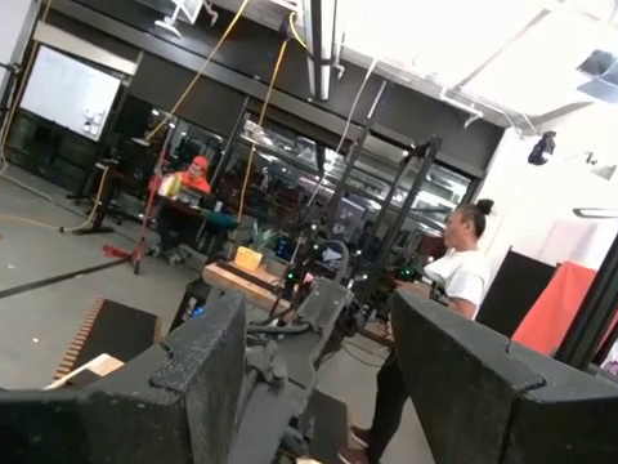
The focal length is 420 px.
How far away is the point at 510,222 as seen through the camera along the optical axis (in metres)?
5.000

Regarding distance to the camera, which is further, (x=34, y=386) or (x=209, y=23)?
(x=209, y=23)

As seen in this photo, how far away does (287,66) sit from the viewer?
16.391 feet

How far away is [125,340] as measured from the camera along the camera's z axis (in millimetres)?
2598

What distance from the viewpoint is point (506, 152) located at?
4.994m

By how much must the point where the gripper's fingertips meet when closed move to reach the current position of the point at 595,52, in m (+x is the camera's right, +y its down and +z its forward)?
(1.788, -1.147, 2.608)

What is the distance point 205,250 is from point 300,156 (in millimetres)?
1611

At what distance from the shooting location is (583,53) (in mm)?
2872

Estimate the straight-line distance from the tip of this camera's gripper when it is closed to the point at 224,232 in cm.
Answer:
488.0

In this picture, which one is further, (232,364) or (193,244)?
(193,244)

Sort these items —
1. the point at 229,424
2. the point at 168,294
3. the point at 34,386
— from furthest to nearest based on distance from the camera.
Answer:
the point at 168,294
the point at 34,386
the point at 229,424

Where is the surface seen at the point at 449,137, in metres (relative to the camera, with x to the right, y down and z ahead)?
(1.700, -1.149, 5.176)

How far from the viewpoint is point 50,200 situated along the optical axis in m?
4.785

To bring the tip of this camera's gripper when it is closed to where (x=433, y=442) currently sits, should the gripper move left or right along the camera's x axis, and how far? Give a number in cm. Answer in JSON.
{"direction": "right", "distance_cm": 2.2}

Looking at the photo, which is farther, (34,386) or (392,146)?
(392,146)

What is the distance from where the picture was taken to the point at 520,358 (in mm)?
69

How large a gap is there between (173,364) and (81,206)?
5.461 meters

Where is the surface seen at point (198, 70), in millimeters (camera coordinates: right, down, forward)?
(-1330, -1940, 4923)

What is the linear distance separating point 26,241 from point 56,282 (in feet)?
2.567

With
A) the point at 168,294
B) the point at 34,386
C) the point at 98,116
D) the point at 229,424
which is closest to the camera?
the point at 229,424

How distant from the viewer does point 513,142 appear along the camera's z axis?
196.17 inches

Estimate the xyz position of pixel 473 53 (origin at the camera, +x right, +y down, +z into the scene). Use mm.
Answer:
(1483, -1621, 3877)

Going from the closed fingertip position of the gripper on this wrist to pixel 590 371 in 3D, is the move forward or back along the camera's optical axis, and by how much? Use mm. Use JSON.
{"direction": "forward", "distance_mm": 2672}

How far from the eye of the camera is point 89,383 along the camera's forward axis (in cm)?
74.4

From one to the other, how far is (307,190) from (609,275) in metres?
4.458

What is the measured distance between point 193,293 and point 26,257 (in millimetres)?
1439

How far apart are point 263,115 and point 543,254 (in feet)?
11.972
